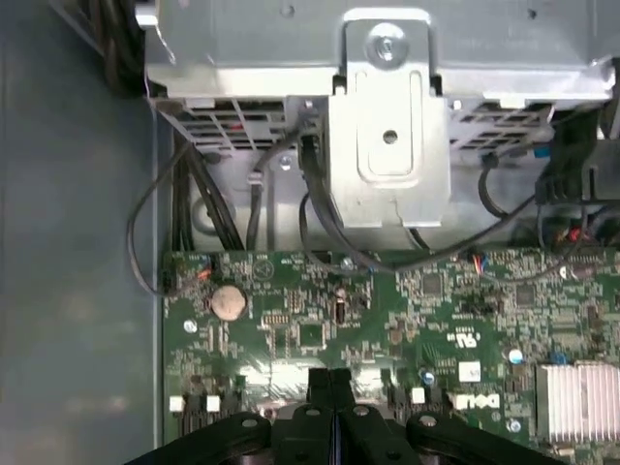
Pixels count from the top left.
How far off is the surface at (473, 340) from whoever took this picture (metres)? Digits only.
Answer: 0.233
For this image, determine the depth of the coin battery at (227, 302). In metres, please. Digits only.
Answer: 0.224
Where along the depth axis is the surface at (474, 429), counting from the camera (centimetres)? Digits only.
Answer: 10.2
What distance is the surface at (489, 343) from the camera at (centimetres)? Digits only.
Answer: 23.3
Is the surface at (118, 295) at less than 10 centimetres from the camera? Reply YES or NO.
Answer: NO.
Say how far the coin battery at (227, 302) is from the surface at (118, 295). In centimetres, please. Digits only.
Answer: 6.2
